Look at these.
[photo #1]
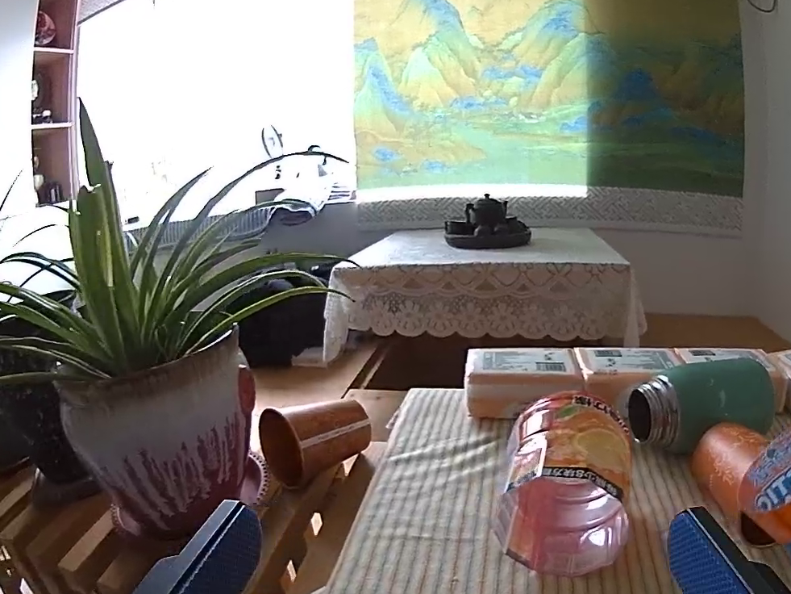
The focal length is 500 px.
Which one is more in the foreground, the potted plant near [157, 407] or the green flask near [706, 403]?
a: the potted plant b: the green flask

a: the potted plant

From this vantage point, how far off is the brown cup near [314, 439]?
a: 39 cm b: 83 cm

a: 39 cm

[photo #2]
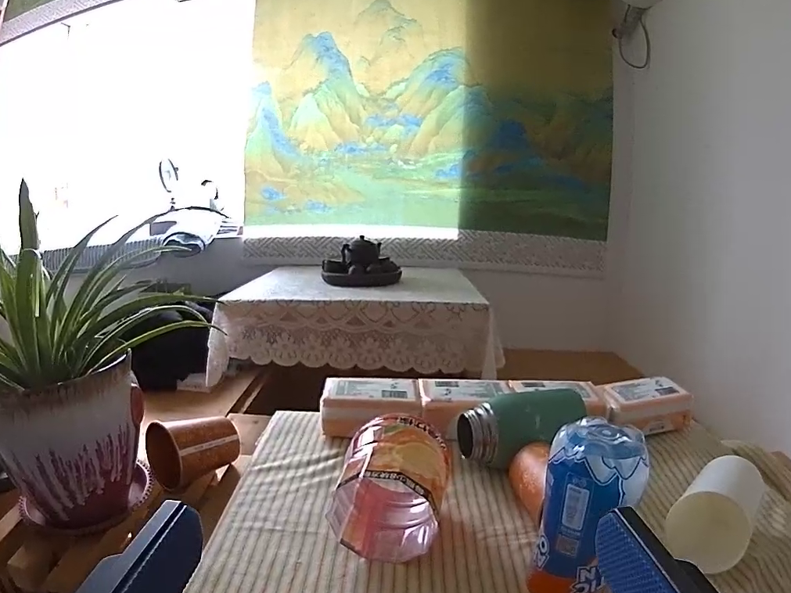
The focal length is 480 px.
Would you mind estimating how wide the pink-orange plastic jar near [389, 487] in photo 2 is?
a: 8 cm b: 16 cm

a: 8 cm

